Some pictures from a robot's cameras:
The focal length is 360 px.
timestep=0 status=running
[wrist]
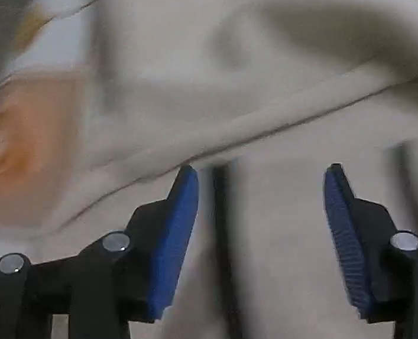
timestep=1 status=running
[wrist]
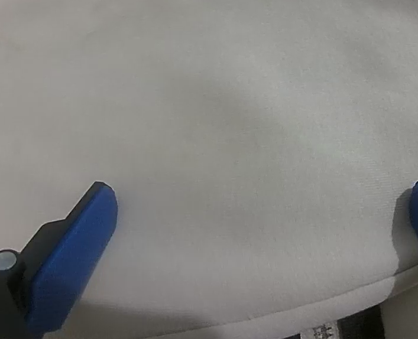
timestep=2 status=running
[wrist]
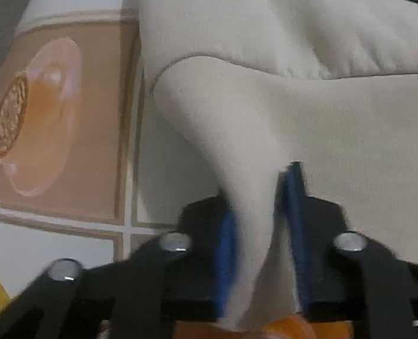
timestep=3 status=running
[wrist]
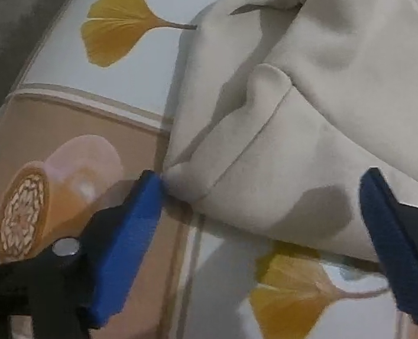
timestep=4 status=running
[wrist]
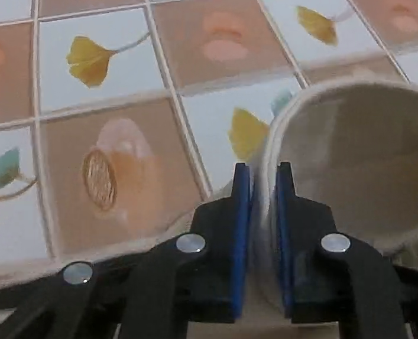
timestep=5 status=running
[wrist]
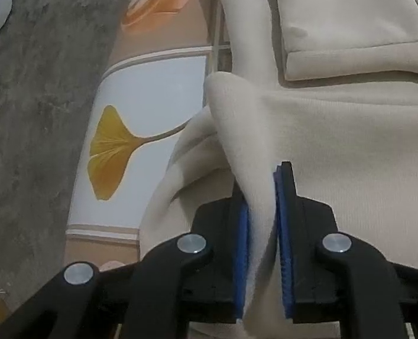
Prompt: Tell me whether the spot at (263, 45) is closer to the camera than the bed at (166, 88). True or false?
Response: true

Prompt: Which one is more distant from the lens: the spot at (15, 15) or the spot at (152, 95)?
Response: the spot at (15, 15)

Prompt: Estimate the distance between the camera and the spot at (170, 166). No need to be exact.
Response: 0.16 metres

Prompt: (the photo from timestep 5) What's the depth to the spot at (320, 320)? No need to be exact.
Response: 0.07 metres

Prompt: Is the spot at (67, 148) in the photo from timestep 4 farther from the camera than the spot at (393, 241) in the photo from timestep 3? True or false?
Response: true

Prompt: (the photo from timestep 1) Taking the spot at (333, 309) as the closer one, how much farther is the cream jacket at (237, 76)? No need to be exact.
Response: 0.03 metres

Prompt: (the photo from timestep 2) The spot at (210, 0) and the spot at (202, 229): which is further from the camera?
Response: the spot at (210, 0)

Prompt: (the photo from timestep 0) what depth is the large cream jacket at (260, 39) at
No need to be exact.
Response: 0.20 metres

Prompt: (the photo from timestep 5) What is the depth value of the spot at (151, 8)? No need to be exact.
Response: 0.21 metres

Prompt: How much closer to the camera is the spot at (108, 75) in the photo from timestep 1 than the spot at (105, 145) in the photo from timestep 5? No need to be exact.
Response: 0.05 metres

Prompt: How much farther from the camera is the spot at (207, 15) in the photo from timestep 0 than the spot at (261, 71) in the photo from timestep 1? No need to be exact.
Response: 0.08 metres

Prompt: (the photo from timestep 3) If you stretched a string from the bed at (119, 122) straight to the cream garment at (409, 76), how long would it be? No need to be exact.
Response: 0.13 metres

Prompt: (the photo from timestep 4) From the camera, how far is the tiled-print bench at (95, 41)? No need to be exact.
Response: 0.26 metres

